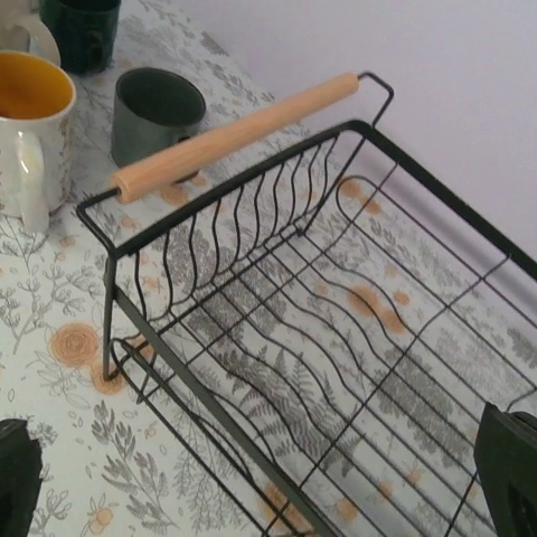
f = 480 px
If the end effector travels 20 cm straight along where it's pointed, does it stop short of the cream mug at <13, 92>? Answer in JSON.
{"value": true}

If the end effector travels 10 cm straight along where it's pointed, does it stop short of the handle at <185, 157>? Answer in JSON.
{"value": true}

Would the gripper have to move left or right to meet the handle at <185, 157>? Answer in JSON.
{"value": "left"}

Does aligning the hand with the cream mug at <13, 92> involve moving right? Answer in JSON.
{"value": false}

